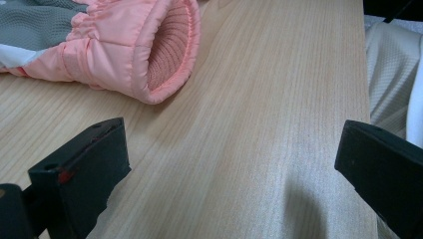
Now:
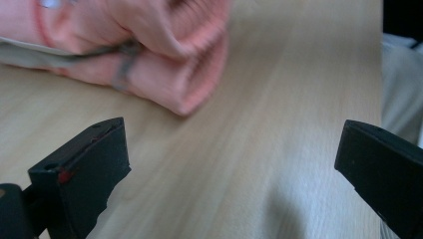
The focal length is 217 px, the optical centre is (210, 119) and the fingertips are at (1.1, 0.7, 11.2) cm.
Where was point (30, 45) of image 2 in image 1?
out of view
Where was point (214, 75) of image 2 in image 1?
[190, 62]
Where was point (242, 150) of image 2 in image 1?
[226, 139]
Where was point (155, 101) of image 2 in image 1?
[122, 92]
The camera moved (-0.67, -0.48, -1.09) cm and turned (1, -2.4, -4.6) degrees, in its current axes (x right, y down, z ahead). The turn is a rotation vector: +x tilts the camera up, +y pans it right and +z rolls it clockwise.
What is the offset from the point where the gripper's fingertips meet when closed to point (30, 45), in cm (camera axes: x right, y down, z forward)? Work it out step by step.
In image 1: out of view, so can't triangulate
Depth: about 14.6 cm
Right of the camera: about -12.3 cm
Down from the camera: about -5.0 cm
From the fingertips = (right, down, depth) - fingertips = (-12.3, -5.0, 14.6) - (1.1, 0.7, 11.2) = (-13.4, -5.7, 3.4) cm
Between the fingers? no
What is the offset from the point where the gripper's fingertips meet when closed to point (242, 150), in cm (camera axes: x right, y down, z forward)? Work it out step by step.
In image 1: (226, 139)
Lens distortion: small
Without the rotation = (226, 139) rotated by (-1, 2.4, 4.6) degrees = (233, 144)
Disparity in x = 233 - 242 = -9 px, too small to triangulate
Depth: about 13.3 cm
Right of the camera = (x - centre x) * depth / focal length = (242 - 210) * 13.3 / 217 = 2.0 cm
Down from the camera = (y - centre y) * depth / focal length = (150 - 119) * 13.3 / 217 = 1.9 cm
From the fingertips = (right, down, depth) - fingertips = (2.0, 1.9, 13.3) - (1.1, 0.7, 11.2) = (0.9, 1.2, 2.1) cm
Between the fingers? no
